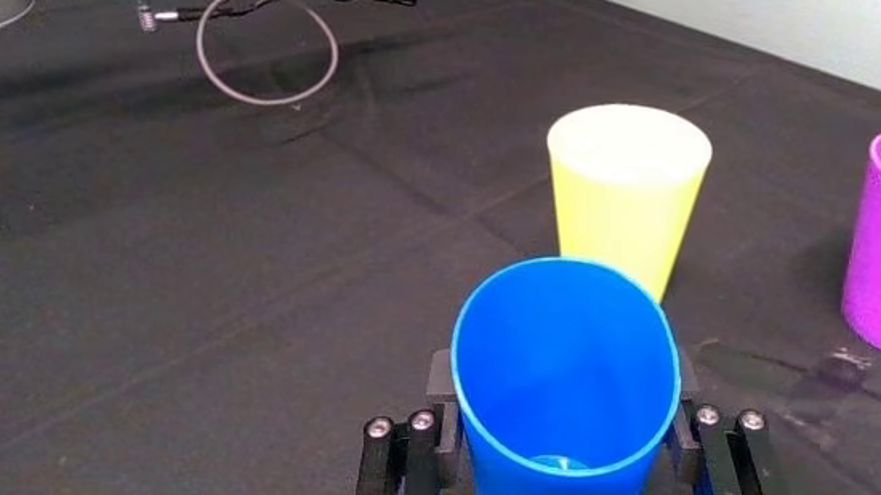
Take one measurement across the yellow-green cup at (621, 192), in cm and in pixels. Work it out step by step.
True span ≈ 5.5 cm
Opposite edges: (551, 168), (689, 215)
Span in pixels = √((689 - 551)² + (215 - 168)²) = 146 px
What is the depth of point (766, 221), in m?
0.34
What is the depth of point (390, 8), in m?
0.64
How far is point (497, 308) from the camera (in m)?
0.17
